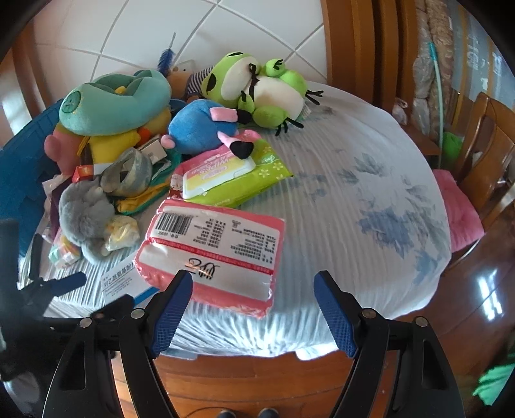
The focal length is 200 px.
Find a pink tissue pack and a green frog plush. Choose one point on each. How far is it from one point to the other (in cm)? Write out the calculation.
Pink tissue pack: at (212, 251), depth ≈ 14.0 cm
Green frog plush: at (254, 90), depth ≈ 32.1 cm
Difference across the image ≈ 27.1 cm
Depth difference = 32.1 - 14.0 = 18.1 cm
Distance = sqrt(difference across the image^2 + depth difference^2) = sqrt(27.1^2 + 18.1^2) = 32.6 cm
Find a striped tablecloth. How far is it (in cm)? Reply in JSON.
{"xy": [354, 199], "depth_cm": 23.3}
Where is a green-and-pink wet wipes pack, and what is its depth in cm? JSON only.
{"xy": [225, 174], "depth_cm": 22.7}
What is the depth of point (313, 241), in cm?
20.6
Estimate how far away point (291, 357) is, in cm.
69.6
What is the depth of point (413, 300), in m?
0.15
